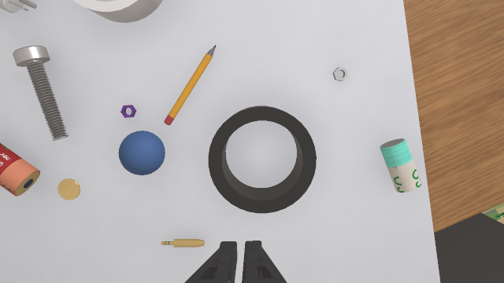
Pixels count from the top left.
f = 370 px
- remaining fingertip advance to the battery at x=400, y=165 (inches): 8.8
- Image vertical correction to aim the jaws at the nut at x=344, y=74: up
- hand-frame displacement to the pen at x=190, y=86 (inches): 2.5 left, 2.3 up, 9.6 forward
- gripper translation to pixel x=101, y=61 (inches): 6.2 left, 3.3 up, 9.9 forward
